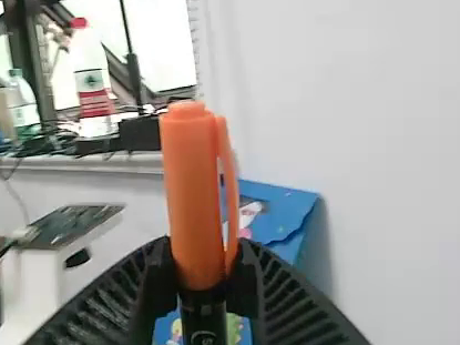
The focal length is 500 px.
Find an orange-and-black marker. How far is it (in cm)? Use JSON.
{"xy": [193, 135], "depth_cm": 11.5}
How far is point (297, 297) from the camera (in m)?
0.10
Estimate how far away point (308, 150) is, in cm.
56.3
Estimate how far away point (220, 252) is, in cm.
12.4
